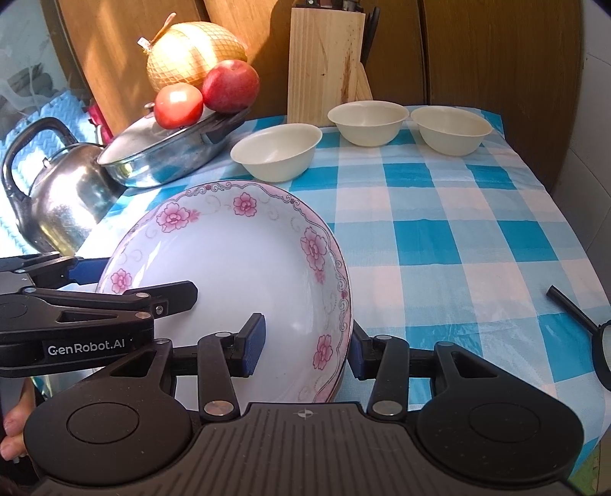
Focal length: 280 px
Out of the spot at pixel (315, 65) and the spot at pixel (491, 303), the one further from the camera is the spot at pixel (315, 65).
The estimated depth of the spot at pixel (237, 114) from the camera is 0.34 metres.
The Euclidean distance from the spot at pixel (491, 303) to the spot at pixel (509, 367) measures 0.05 metres.
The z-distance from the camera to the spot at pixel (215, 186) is 0.17 metres.
